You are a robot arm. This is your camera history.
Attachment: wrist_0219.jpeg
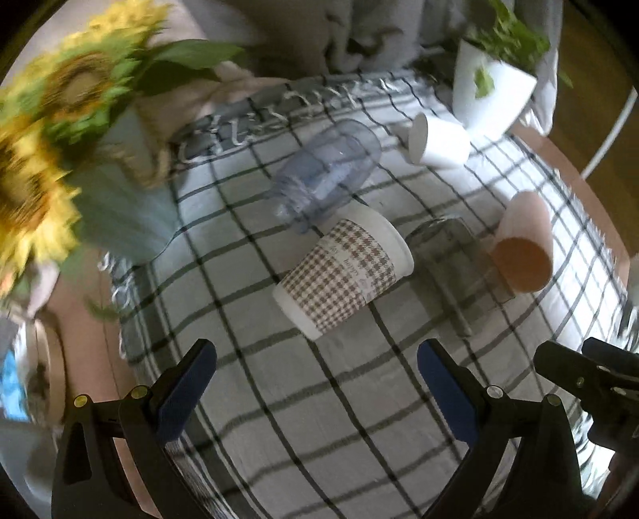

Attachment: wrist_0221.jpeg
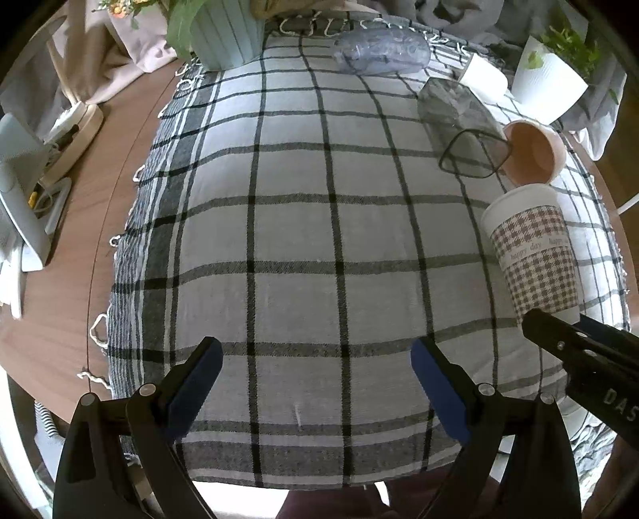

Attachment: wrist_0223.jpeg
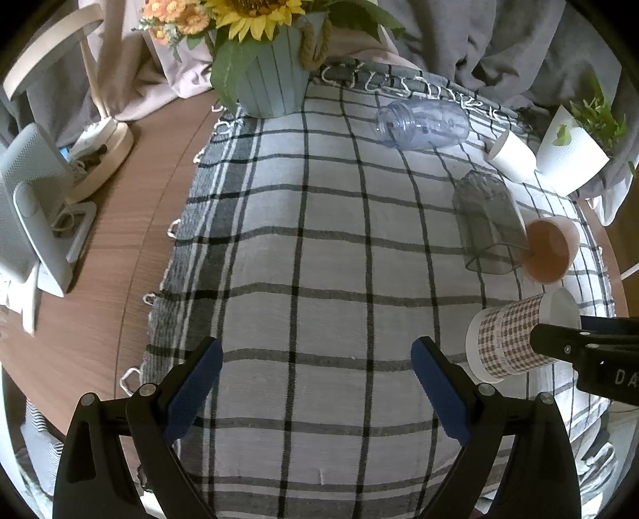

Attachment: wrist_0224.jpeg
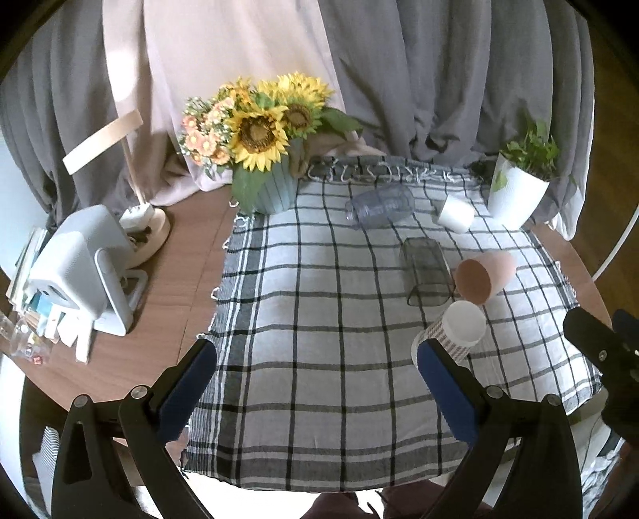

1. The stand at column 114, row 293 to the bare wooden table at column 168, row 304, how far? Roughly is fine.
100 millimeters.
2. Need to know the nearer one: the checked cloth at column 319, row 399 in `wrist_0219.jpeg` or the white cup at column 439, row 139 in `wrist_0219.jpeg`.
The checked cloth.
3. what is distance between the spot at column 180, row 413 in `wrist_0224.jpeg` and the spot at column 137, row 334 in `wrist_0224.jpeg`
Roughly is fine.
363 millimeters.
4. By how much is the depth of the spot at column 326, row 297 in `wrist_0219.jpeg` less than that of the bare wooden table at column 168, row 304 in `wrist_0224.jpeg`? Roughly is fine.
195 millimeters.
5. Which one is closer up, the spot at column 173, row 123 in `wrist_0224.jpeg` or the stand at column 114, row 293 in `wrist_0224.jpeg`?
The stand at column 114, row 293 in `wrist_0224.jpeg`.
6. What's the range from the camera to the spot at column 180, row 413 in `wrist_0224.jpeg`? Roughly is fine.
66 millimeters.
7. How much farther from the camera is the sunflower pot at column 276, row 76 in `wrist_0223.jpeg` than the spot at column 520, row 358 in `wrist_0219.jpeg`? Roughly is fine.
55 millimeters.
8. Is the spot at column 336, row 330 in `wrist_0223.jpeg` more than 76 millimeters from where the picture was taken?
Yes.
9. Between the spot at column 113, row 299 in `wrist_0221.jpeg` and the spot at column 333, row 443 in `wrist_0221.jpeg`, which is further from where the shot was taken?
The spot at column 113, row 299 in `wrist_0221.jpeg`.
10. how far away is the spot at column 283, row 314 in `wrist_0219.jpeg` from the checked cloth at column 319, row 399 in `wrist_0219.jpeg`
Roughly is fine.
79 millimeters.
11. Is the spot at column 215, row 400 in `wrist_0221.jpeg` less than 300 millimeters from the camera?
Yes.
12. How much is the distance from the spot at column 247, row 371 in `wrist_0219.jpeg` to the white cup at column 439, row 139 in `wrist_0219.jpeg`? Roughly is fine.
307 millimeters.
